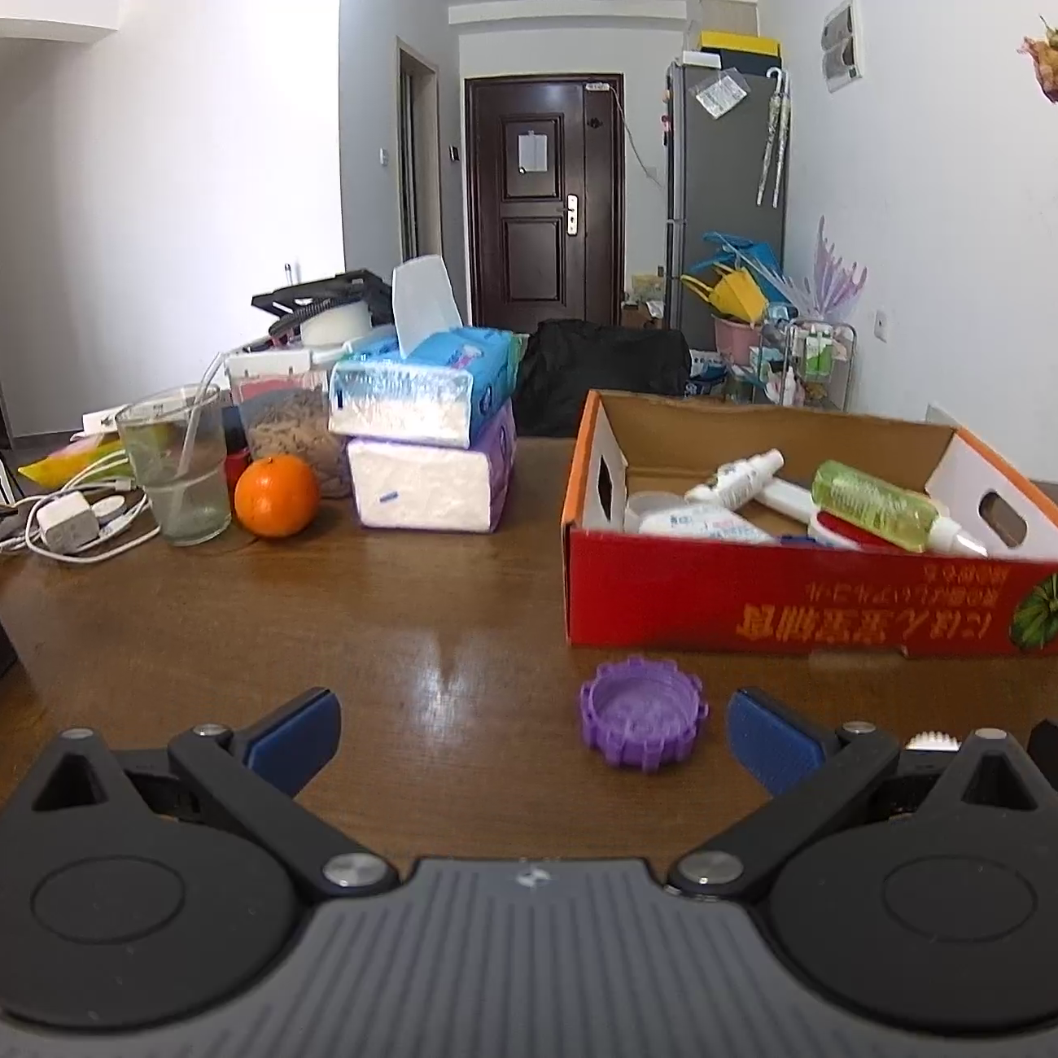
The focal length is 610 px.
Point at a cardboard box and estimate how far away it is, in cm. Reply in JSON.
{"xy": [653, 592], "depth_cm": 28.0}
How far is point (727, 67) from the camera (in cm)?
208.4
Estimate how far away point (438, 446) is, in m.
0.38
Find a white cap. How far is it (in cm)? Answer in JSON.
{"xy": [947, 538], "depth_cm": 28.9}
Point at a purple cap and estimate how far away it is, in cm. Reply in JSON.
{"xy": [640, 706], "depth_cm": 24.5}
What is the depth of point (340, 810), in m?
0.22
